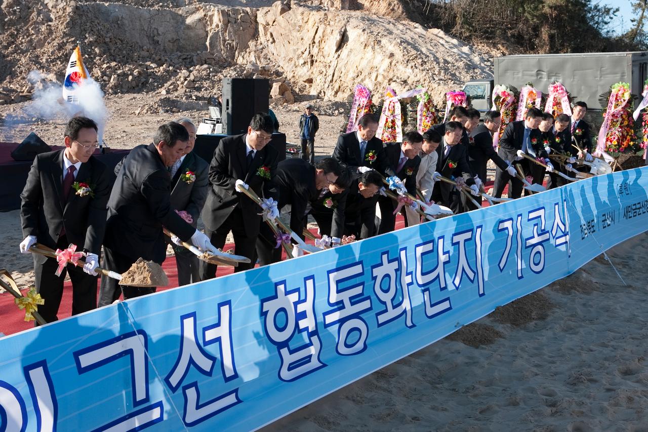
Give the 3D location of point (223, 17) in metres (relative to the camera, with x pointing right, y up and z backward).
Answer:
(-5.17, 10.17, -32.62)

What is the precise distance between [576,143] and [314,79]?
68.5ft

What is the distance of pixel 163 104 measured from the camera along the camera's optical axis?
25.5 metres

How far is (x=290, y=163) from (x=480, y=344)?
79.2 inches

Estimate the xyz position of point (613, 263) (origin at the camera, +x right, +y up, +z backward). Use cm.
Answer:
(319, -53, -703)

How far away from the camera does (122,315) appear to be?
269 centimetres

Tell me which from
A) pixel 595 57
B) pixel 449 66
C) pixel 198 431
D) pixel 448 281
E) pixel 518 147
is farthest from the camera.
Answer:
pixel 449 66

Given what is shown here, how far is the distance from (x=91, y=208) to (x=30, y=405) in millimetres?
1673

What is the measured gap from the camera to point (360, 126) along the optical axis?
5.97 metres

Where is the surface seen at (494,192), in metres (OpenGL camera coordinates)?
(2.34, 0.32, -8.73)

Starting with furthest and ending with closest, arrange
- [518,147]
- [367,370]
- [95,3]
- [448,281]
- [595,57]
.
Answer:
1. [95,3]
2. [595,57]
3. [518,147]
4. [448,281]
5. [367,370]

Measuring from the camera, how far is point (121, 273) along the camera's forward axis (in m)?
4.07

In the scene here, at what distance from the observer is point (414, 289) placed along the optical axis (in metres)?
4.36

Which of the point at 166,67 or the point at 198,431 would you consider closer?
the point at 198,431

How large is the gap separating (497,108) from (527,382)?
11057 mm

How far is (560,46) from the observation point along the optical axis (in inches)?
1315

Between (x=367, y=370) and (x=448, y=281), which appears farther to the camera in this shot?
(x=448, y=281)

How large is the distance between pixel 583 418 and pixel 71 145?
3373mm

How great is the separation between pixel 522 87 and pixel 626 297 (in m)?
11.3

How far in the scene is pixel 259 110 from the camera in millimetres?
13148

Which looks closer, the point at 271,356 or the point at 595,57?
the point at 271,356

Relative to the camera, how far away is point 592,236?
6.95 metres

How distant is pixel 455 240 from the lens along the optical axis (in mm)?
4734
